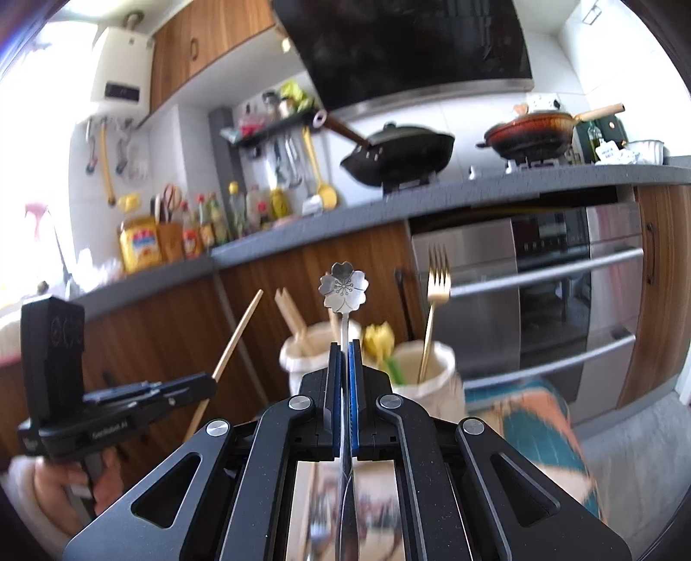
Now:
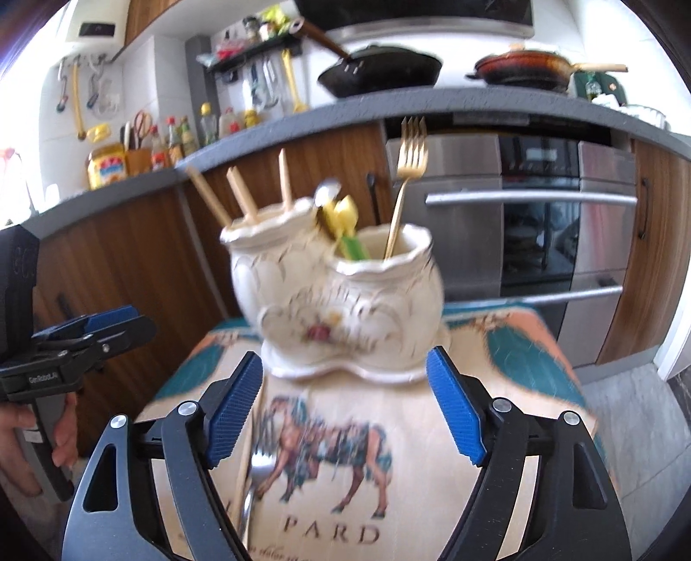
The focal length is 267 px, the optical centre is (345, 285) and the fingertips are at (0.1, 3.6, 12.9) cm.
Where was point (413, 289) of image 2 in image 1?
[443, 405]
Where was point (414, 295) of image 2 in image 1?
[443, 412]
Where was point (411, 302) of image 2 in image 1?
[441, 414]
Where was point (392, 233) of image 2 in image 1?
[425, 355]
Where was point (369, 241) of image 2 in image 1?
[404, 360]
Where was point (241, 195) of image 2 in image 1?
[290, 315]
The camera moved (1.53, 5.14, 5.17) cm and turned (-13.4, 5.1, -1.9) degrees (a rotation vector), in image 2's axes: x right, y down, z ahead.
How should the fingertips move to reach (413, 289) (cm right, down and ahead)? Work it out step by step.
Match in image 1: (443, 405)
Lens distortion: too large to triangulate
Depth ≈ 17.4 cm
Right of the camera = (x - centre x) × depth / focal length = (413 - 345) × 17.4 / 267 = 4.4 cm
Down from the camera = (y - centre y) × depth / focal length = (289 - 285) × 17.4 / 267 = 0.3 cm
Offset = (right, down, depth) - fingertips = (4.4, 0.3, 17.4) - (0.1, 3.6, 12.9) = (4.3, -3.3, 4.5) cm
Between the fingers? no
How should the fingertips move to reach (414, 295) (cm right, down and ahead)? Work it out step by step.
Match in image 1: (443, 412)
Lens distortion: too large to triangulate
Depth ≈ 17.5 cm
Right of the camera = (x - centre x) × depth / focal length = (414 - 345) × 17.5 / 267 = 4.5 cm
Down from the camera = (y - centre y) × depth / focal length = (295 - 285) × 17.5 / 267 = 0.7 cm
Offset = (right, down, depth) - fingertips = (4.5, 0.7, 17.5) - (0.1, 3.6, 12.9) = (4.4, -2.9, 4.6) cm
Between the fingers? no
